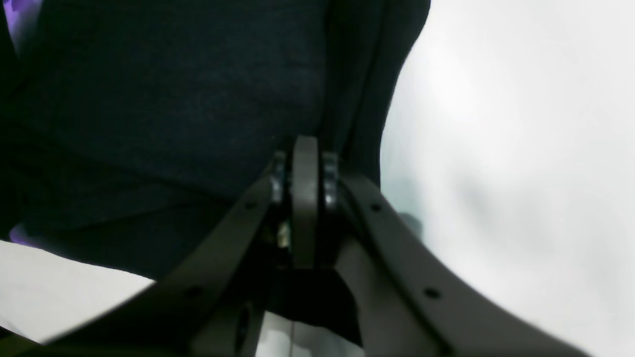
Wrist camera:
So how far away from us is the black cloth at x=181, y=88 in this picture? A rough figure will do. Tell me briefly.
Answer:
Close to 16 cm.
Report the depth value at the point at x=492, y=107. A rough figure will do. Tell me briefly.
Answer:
The camera is 17 cm from the point at x=492, y=107.
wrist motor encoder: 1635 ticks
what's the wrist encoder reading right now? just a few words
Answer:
1635 ticks
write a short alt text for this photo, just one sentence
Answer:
a gripper reaching over dark fabric on a white surface.
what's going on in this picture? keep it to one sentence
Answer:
a blurry dark gripper is up against some folded black fabric lying on a white surface, with bits of purple at the left edge.
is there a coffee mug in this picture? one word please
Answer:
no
